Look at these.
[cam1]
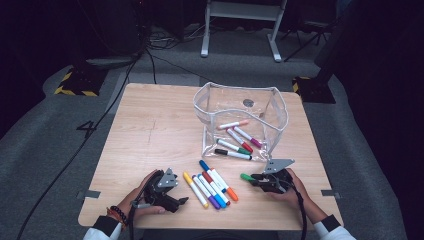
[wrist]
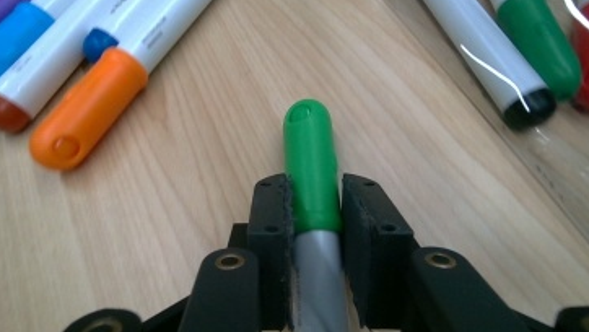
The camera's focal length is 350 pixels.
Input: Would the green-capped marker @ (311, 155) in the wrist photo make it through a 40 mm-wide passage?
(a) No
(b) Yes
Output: b
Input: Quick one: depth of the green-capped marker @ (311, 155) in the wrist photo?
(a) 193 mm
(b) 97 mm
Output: b
